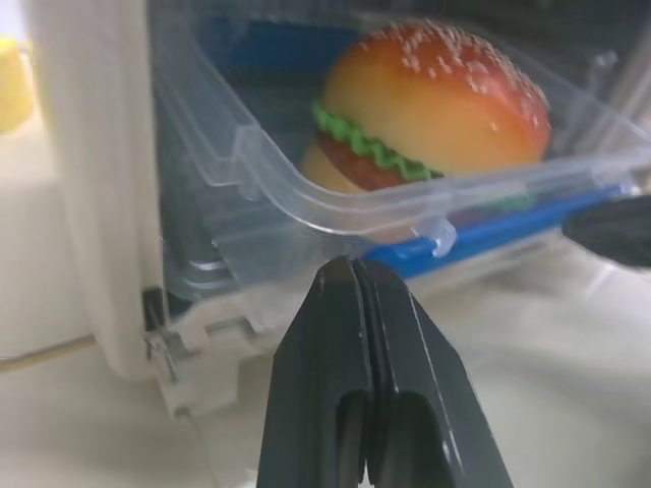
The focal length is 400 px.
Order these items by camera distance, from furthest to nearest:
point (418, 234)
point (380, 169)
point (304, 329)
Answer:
point (380, 169)
point (418, 234)
point (304, 329)

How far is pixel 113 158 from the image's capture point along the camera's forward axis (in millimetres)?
84

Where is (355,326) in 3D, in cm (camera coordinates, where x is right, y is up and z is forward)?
(0.5, -1.3, 6.6)

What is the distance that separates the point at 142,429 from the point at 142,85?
11.1 centimetres

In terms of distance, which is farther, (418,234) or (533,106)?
(533,106)

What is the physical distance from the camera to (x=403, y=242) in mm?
116

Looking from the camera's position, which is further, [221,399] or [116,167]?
[221,399]

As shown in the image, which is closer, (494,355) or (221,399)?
(221,399)

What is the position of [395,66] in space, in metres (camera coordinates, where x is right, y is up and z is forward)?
(0.026, 0.069, 0.152)

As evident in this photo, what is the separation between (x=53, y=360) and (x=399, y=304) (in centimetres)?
13.8

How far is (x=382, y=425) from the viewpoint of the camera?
2.38 inches

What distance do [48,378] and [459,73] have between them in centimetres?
18.5

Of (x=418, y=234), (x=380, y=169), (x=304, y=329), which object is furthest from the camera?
(x=380, y=169)

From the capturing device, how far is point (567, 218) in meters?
0.170

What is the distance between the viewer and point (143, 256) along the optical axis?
0.342 ft

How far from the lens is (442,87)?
0.476 ft

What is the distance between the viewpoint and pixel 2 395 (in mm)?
134

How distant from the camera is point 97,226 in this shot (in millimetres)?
94

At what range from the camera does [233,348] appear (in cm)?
14.3

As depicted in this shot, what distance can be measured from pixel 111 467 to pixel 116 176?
96 mm

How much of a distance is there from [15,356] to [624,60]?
31.6 cm

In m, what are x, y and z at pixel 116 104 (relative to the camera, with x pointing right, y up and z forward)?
(-0.041, 0.028, 0.078)
